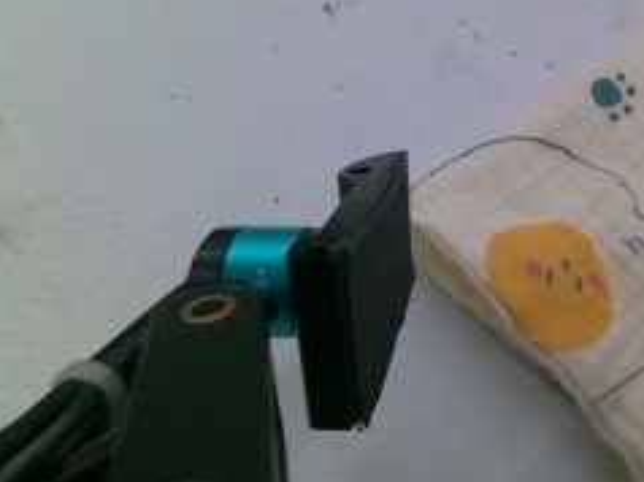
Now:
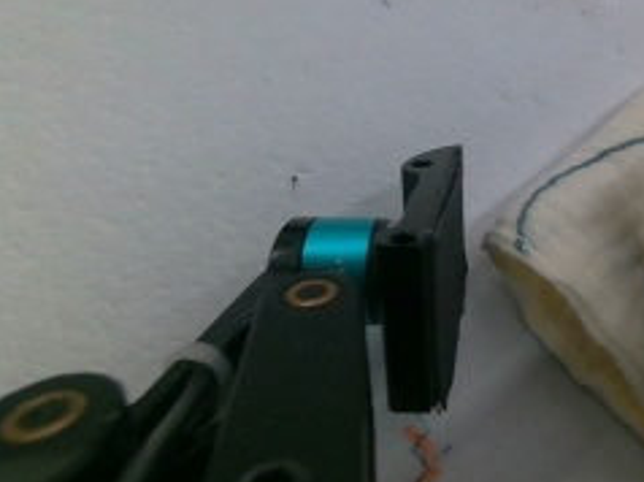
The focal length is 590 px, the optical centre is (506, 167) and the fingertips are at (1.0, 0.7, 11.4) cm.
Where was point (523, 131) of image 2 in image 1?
[429, 157]
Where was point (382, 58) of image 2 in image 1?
[335, 122]
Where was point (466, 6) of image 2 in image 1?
[393, 84]
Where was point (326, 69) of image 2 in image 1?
[298, 132]
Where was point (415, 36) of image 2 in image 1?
[357, 106]
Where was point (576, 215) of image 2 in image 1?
[444, 188]
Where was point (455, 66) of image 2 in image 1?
[384, 122]
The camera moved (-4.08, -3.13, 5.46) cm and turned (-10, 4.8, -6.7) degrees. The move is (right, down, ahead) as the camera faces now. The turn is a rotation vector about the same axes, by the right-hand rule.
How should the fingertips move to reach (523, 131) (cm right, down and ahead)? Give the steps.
Same point in image 1: (429, 157)
Lens distortion: small
With the camera's turn undone = (429, 157) rotated by (10, -4.8, 6.7) degrees = (384, 40)
Disparity in x = 384 - 523 = -139 px
Pixels from centre = 384 - 506 = -122 px
Depth = (focal length × move right - pixels from centre × move ahead) / disparity = (590 × (-4.08) - (-122) × 5.46) / (-139) = (-2407.2 - (-666.12)) / (-139) = -1741.08 / (-139) = 12.5 cm
Right of the camera = (x - centre x) × depth / focal length = (523 - 506) × 12.5 / 590 = 0.4 cm
Down from the camera = (y - centre y) × depth / focal length = (131 - 167) × 12.5 / 590 = -0.8 cm
Offset = (right, down, depth) - fingertips = (0.4, -0.8, 12.5) - (1.0, 0.7, 11.4) = (-0.6, -1.5, 1.1) cm
Would closing now pinch that exact spot? no
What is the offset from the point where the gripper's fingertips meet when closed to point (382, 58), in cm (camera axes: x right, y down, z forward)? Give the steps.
Same point in image 1: (335, 122)
Lens distortion: small
With the camera's turn undone = (335, 122) rotated by (10, -4.8, 6.7) degrees = (286, -11)
Disparity in x = 286 - 382 = -96 px
Pixels from centre = 286 - 506 = -220 px
Depth = (focal length × move right - pixels from centre × move ahead) / disparity = (590 × (-4.08) - (-220) × 5.46) / (-96) = (-2407.2 - (-1201.2)) / (-96) = -1206 / (-96) = 12.6 cm
Right of the camera = (x - centre x) × depth / focal length = (382 - 506) × 12.6 / 590 = -2.6 cm
Down from the camera = (y - centre y) × depth / focal length = (58 - 167) × 12.6 / 590 = -2.3 cm
Offset = (right, down, depth) - fingertips = (-2.6, -2.3, 12.6) - (1.0, 0.7, 11.4) = (-3.6, -3.0, 1.2) cm
Would closing now pinch that exact spot? no
